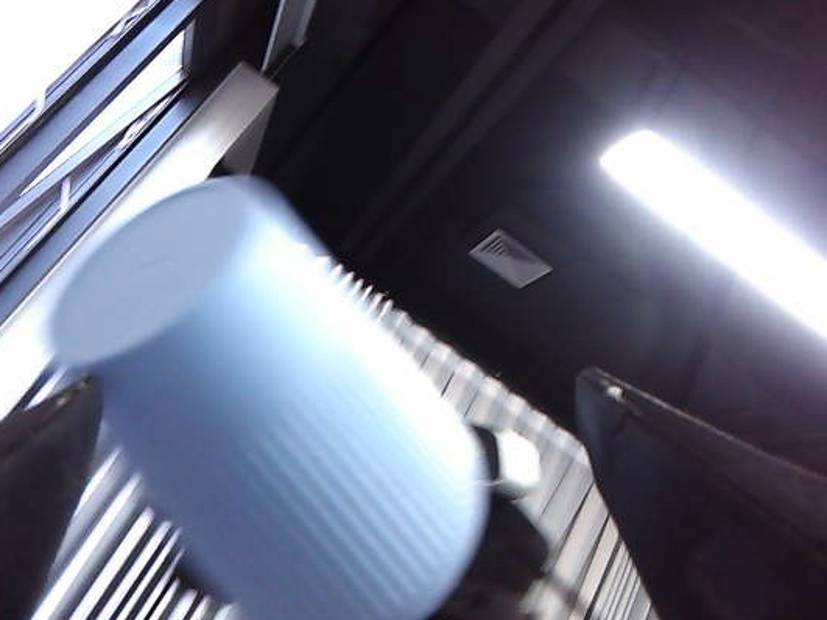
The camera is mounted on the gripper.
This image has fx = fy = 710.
As shown by the wrist cam, the gripper reaches the ribbed blue cup @ (313,466) in aim by moving down.
The depth of the ribbed blue cup @ (313,466) is 5.5 in.
The TCP must translate sideways to align with the ribbed blue cup @ (313,466), by 0.2 in to the left.
